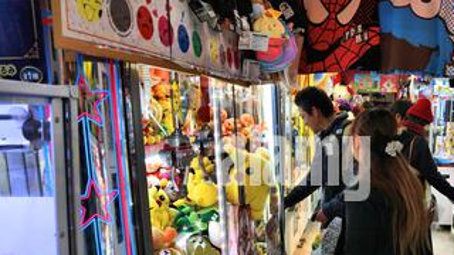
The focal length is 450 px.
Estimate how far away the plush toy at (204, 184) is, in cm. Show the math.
Opposite edges: (201, 156), (201, 207)
Physical size ~ 20.5 cm
Apparent size = 207 - 156 = 51 px
Depth = focal length * physical size / apparent size = 450 * 20.5 / 51 = 180.9 cm
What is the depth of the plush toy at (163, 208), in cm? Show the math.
Opposite edges: (158, 187), (162, 230)
Physical size ~ 15.3 cm
Apparent size = sqrt((162 - 158)**2 + (230 - 187)**2) = 43 px
Depth = focal length * physical size / apparent size = 450 * 15.3 / 43 = 160.1 cm
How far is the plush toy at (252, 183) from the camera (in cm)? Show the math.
Opposite edges: (260, 148), (260, 220)
Physical size ~ 36.3 cm
Apparent size = 220 - 148 = 72 px
Depth = focal length * physical size / apparent size = 450 * 36.3 / 72 = 226.9 cm
